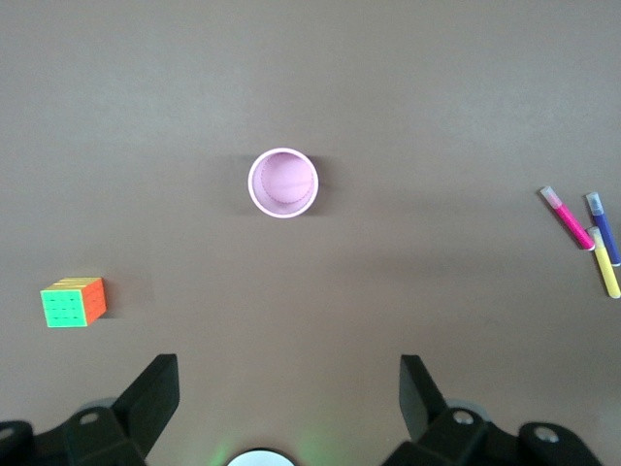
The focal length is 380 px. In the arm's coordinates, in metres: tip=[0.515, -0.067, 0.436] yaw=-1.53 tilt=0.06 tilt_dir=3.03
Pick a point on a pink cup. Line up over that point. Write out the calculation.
Pink cup: pixel (283, 180)
Where the gripper would land: (309, 235)
Gap right in the image ≈ -0.036 m
Gap up in the image ≈ 0.088 m
Image right, in the arm's axes = (cos(yaw), sin(yaw)) = (cos(-1.53), sin(-1.53)) = (0.041, -0.999)
Image up, in the arm's axes = (-sin(yaw), cos(yaw)) = (0.999, 0.041)
Move = gap right · image right + gap up · image up = -0.036 · (0.041, -0.999) + 0.088 · (0.999, 0.041) = (0.086, 0.040) m
Goal = tip + move = (0.515, -0.067) + (0.086, 0.040) = (0.601, -0.027) m
Length of the move = √(0.086² + 0.040²) = 0.095 m
Lined up to begin with (within 0.02 m)? 0.095 ≥ 0.02, so no
